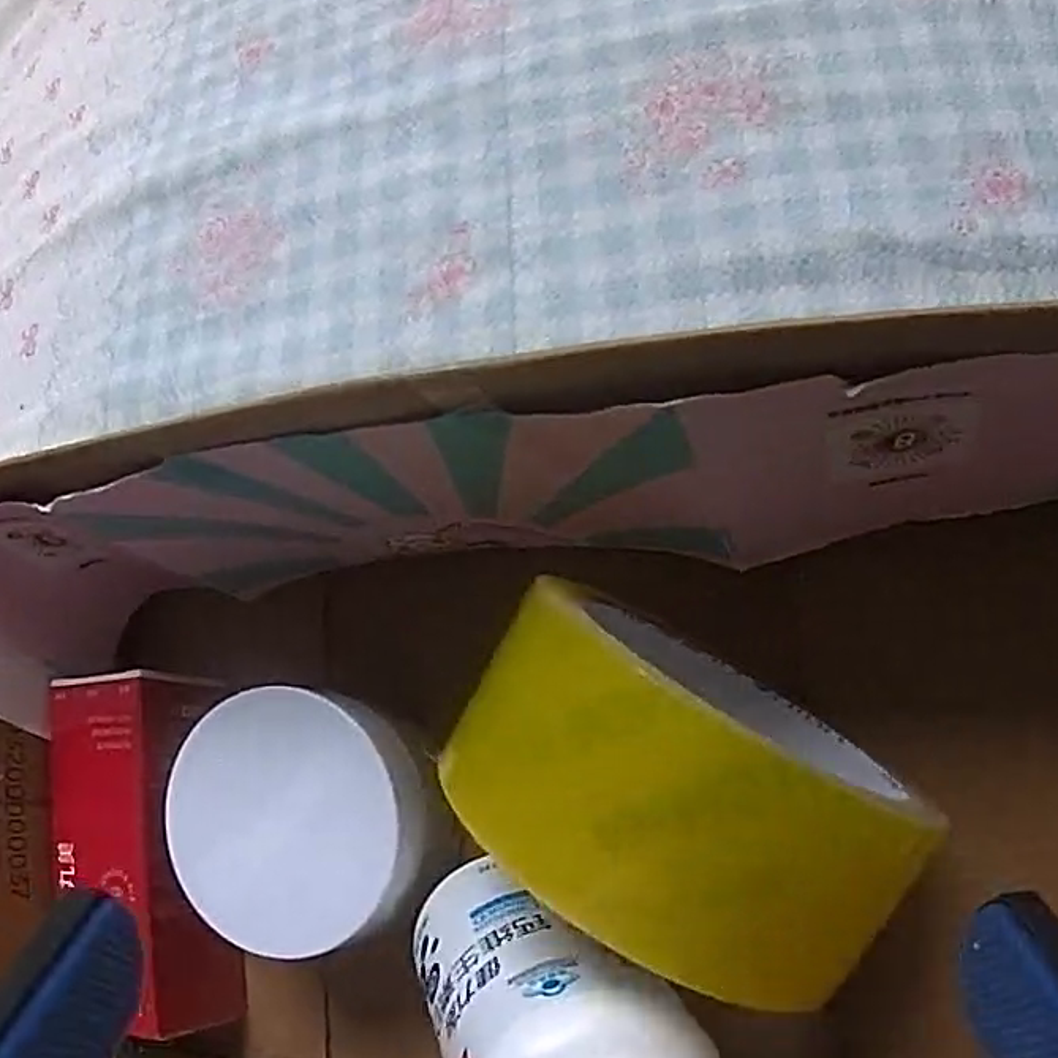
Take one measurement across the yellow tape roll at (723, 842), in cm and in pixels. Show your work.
Actual span ≈ 8.7 cm
Opposite edges: (477, 688), (875, 934)
Span in the image = sqrt((875 - 477)^2 + (934 - 688)^2) = 468 px
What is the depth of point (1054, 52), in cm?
22.1
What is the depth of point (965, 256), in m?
0.225
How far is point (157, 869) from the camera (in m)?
0.247
